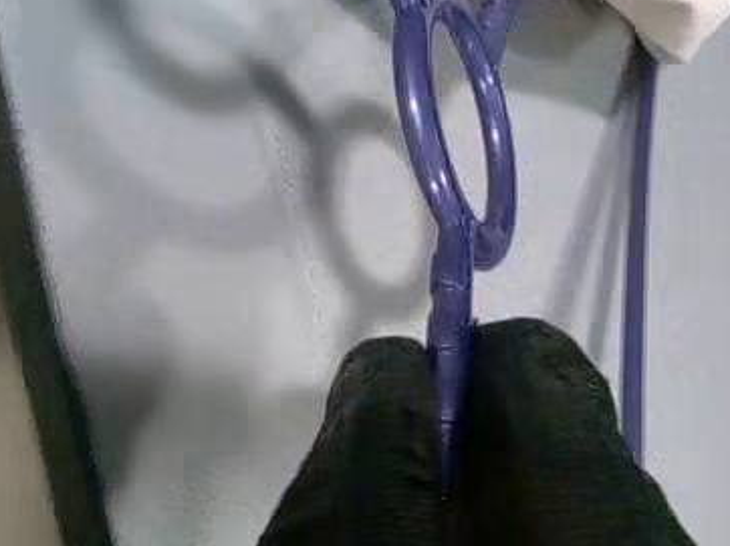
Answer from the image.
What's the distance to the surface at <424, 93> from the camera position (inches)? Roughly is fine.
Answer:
I'd say 5 inches.
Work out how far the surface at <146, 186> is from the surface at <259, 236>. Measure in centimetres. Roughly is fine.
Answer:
I'd say 2 centimetres.
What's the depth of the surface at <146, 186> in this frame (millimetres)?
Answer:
Close to 122 millimetres.
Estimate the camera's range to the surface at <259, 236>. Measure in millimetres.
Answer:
Approximately 134 millimetres.
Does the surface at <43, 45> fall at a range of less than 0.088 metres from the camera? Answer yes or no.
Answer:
No.
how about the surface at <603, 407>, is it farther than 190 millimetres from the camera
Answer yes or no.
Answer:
No.
